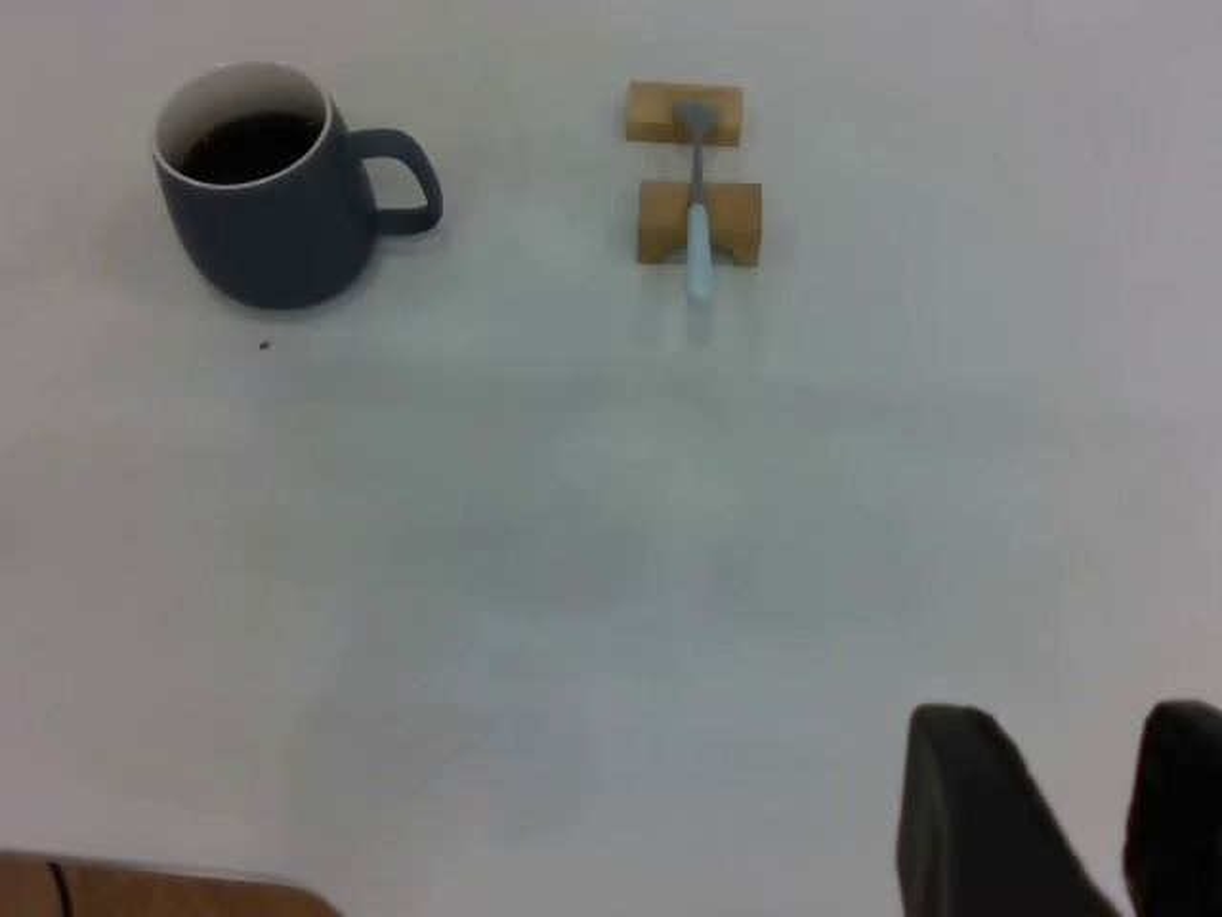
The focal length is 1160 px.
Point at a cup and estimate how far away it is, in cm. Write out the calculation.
Location: (287, 237)
Opposite edges: (182, 243), (348, 129)
Size in pixels = sqrt((348 - 182)^2 + (243 - 129)^2) = 201 px
True size: about 9.4 cm
Depth = focal length * true size / size in pixels = 1160 * 9.4 / 201 = 54.2 cm
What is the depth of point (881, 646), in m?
0.483
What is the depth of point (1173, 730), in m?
0.122
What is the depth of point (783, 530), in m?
0.509
